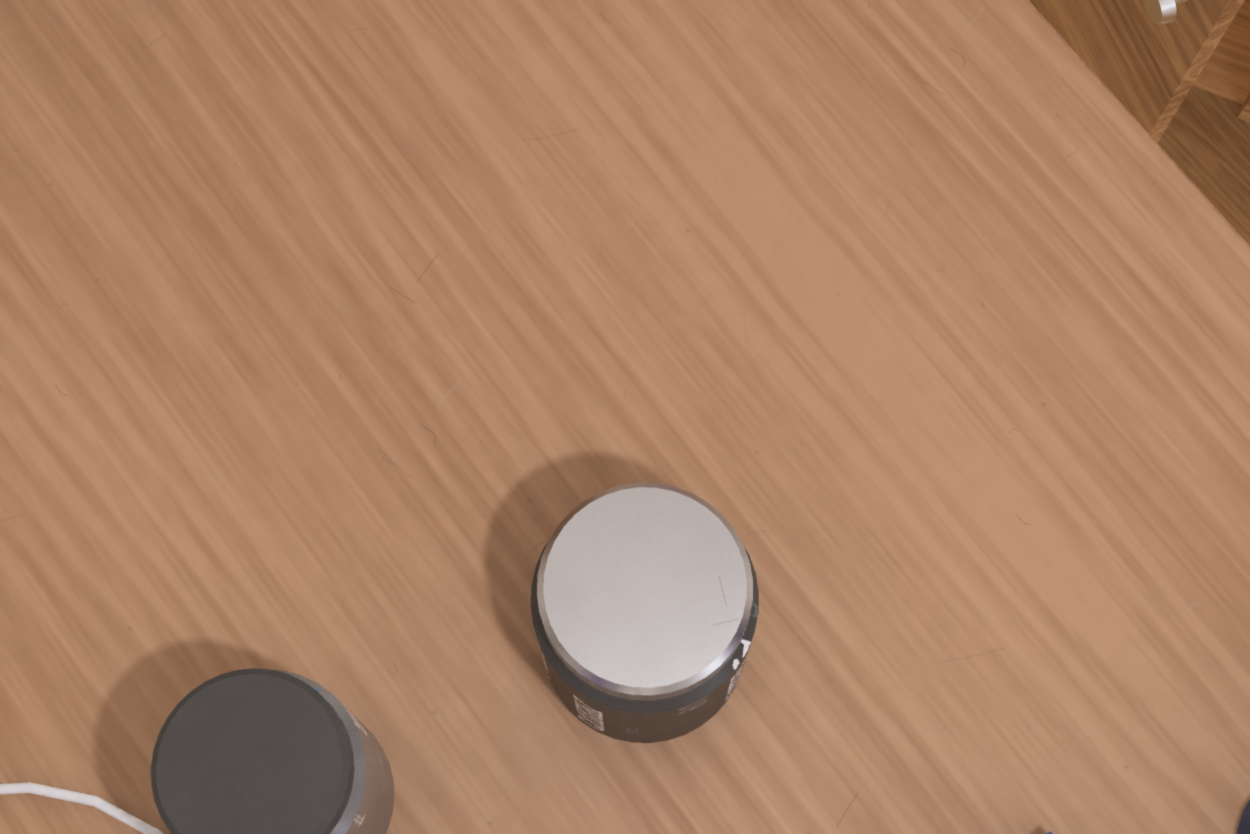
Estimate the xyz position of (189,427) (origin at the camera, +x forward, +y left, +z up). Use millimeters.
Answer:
(714, 155, -4)

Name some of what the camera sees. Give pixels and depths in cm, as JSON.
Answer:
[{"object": "jar", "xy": [269, 761], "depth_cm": 58.2}]

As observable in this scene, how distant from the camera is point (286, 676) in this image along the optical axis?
23.24 inches

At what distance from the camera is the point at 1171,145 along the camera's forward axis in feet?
5.58

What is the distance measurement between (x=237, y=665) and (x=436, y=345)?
0.437 feet

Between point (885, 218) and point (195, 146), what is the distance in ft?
0.84

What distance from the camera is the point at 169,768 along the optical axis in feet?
1.91

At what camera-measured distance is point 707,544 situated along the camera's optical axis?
1.961ft

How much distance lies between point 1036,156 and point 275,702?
1.141 feet

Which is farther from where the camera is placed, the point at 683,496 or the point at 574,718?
the point at 574,718

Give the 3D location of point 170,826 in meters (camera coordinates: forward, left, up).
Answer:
(0.578, 0.131, -0.118)

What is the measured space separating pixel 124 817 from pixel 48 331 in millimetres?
178

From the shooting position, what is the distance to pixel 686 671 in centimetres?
58.7

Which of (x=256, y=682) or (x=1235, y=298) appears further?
(x=1235, y=298)

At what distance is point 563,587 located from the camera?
594mm

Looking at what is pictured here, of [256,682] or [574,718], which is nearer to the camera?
[256,682]

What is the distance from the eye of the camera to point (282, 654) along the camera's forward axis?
27.21 inches

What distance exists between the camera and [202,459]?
71.1cm
